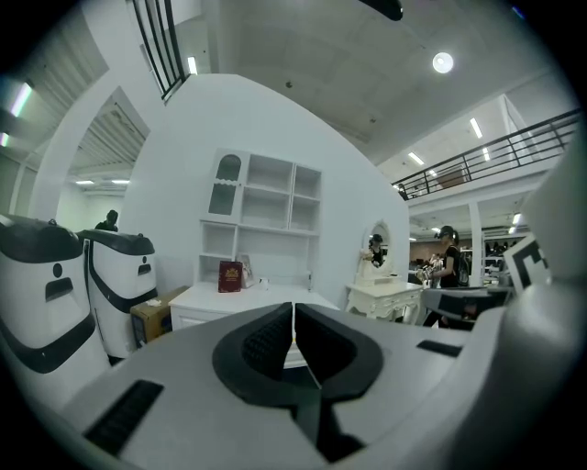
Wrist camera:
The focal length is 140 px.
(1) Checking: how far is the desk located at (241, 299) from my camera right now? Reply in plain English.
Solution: It's roughly 83 cm from the lens.
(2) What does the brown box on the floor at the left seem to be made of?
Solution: Cardboard
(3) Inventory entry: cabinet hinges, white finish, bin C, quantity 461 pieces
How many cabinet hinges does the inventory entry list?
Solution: The entry lists 461 pieces.
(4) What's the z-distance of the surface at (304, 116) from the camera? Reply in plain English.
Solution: The surface at (304, 116) sits about 157 cm away.
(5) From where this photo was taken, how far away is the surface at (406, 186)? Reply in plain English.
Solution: Its depth is about 450 cm.
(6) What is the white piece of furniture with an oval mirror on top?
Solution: It is a dressing table.
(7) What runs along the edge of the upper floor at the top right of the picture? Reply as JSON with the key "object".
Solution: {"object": "railing"}
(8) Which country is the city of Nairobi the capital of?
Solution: Nairobi is the capital of Kenya.
